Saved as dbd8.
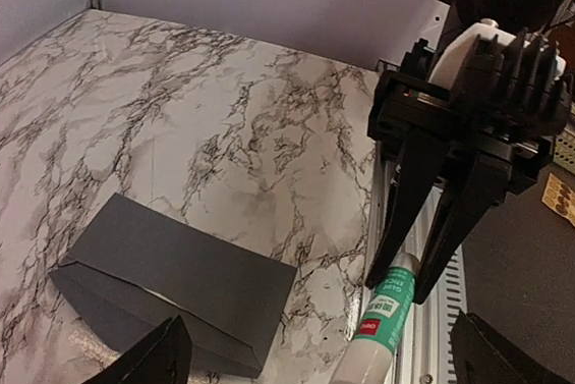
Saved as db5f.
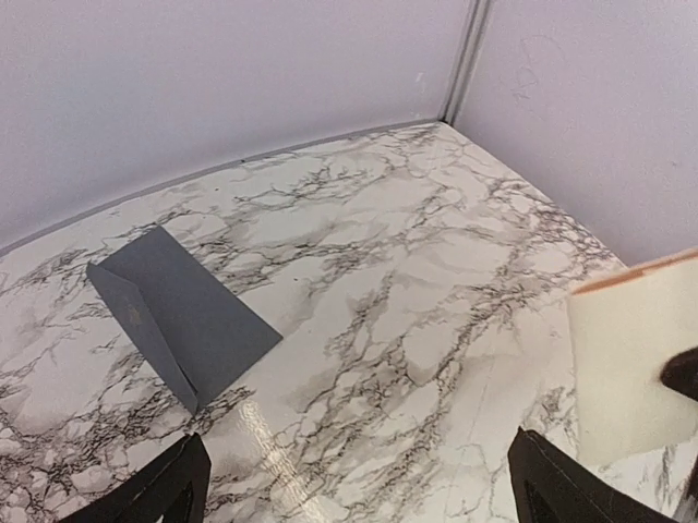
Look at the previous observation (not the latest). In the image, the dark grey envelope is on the left.
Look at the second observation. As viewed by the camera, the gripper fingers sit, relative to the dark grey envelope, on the right.
